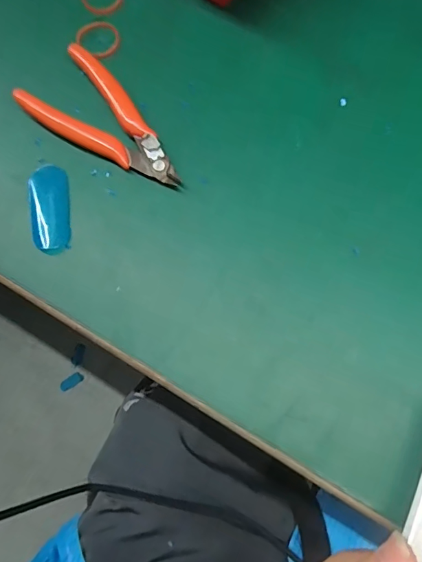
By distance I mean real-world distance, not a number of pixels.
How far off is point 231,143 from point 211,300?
0.102m

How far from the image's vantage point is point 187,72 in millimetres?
297

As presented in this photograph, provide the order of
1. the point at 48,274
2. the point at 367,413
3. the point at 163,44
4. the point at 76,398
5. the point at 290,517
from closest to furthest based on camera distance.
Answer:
1. the point at 367,413
2. the point at 48,274
3. the point at 163,44
4. the point at 290,517
5. the point at 76,398

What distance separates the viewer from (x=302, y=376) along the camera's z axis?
24.7cm

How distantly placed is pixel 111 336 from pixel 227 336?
6.9 centimetres

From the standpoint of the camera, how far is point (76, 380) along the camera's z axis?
1.009 meters

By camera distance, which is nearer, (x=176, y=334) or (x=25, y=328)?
(x=176, y=334)

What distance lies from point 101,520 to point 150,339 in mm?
250

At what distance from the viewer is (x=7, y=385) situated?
1062 mm

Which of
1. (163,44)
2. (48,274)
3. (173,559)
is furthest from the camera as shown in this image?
(173,559)

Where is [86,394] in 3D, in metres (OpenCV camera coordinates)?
(-0.289, 0.264, 1.015)

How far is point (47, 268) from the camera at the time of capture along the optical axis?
0.879 feet

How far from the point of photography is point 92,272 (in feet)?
0.871

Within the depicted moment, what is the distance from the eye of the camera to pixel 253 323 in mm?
256

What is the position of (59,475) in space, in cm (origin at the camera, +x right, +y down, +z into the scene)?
(-33.8, 43.3, 97.5)

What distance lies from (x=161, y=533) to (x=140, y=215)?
285 mm

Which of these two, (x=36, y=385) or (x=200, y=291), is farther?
(x=36, y=385)

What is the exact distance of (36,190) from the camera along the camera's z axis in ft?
0.920

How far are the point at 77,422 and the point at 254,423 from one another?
2.846ft

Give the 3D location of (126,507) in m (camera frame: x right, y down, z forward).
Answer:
(-0.076, 0.203, 0.393)

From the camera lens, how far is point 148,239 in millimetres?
270

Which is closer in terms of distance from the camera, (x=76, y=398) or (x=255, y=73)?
(x=255, y=73)
